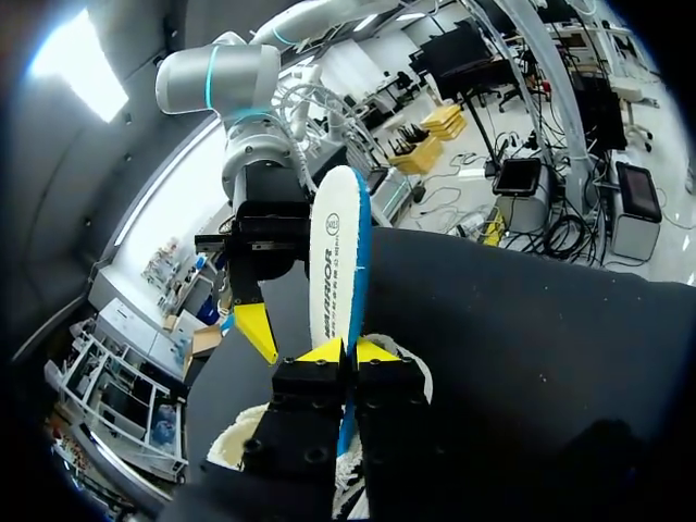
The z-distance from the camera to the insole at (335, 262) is 0.12 metres.
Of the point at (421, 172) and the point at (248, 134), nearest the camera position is the point at (248, 134).
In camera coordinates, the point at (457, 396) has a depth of 0.14 metres.
